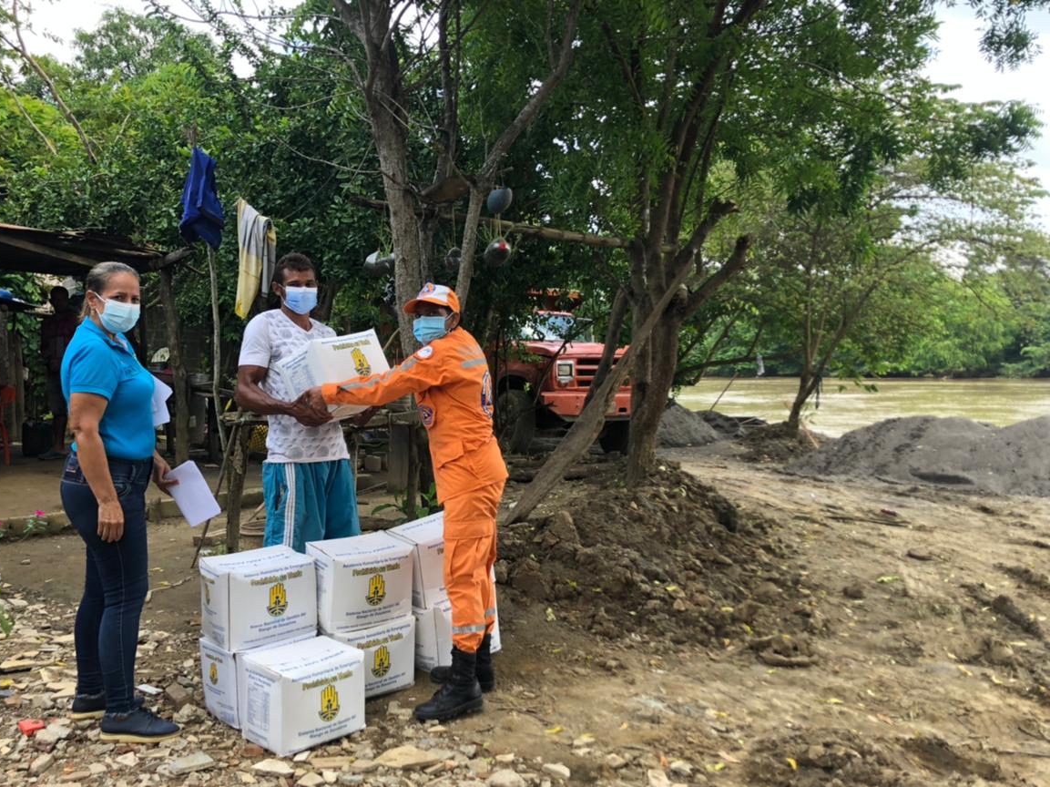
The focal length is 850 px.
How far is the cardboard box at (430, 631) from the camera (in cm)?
418.8
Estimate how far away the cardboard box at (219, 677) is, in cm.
362.5
